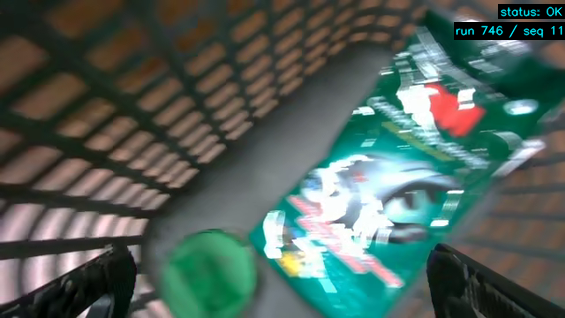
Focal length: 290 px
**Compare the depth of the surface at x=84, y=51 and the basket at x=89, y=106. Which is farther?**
the basket at x=89, y=106

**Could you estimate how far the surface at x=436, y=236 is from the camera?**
about 24.0 cm

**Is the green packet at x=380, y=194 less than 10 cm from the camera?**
no

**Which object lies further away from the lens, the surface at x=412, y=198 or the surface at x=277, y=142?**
the surface at x=277, y=142

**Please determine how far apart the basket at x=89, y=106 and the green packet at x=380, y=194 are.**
about 22.3 cm

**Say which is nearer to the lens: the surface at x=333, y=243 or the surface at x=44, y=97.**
the surface at x=44, y=97

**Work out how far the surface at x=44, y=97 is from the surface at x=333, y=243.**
about 21.9 cm

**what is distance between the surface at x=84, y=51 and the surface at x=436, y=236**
about 26.9 cm

